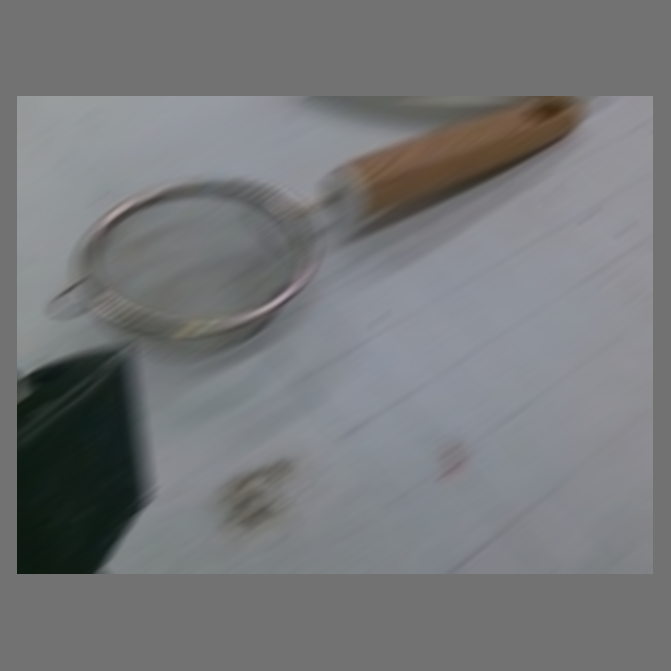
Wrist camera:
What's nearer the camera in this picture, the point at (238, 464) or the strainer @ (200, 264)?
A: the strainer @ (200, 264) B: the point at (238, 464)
B
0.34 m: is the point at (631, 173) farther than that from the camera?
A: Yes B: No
B
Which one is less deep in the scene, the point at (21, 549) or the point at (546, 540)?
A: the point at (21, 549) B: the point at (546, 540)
A
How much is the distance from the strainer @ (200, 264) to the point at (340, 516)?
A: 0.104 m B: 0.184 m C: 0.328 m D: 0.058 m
A
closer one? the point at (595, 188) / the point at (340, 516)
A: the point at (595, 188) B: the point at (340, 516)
B
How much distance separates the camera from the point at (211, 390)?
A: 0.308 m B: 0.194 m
B
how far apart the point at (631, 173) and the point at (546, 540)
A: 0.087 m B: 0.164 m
B
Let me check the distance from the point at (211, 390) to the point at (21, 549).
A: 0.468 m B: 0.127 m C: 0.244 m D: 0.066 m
B
